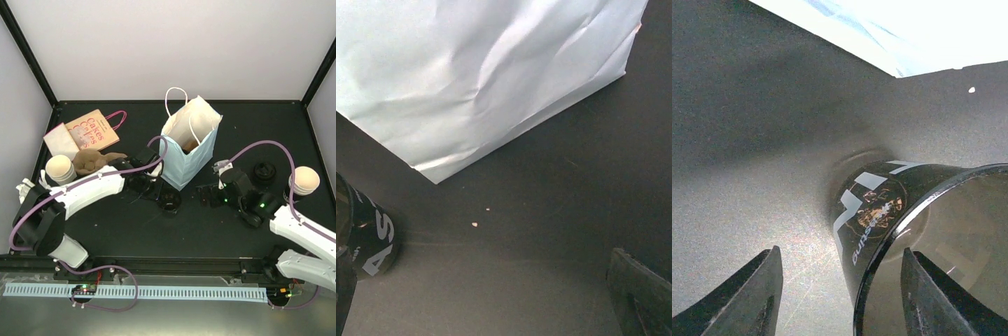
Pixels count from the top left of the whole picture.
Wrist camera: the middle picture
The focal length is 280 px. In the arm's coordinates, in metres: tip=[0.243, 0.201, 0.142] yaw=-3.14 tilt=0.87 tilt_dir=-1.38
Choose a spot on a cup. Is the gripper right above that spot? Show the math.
Cup: at (357, 238)
Going straight down, the gripper lands at: (516, 275)
Gap right in the image ≈ -0.090 m
Gap up in the image ≈ 0.019 m
Image right, in the arm's axes = (cos(yaw), sin(yaw)) = (cos(-3.14), sin(-3.14)) = (-1.000, -0.002)
Image up, in the arm's axes = (-sin(yaw), cos(yaw)) = (0.002, -1.000)
Move = gap right × image right + gap up × image up = -0.090 × (-1.000, -0.002) + 0.019 × (0.002, -1.000) = (0.090, -0.019) m
New position = tip + move = (0.243, 0.201) + (0.090, -0.019) = (0.333, 0.182) m
Length of the move = √(0.090² + (-0.019)²) = 0.092 m
Lined up (within 0.02 m)? 0.092 ≥ 0.02, so no
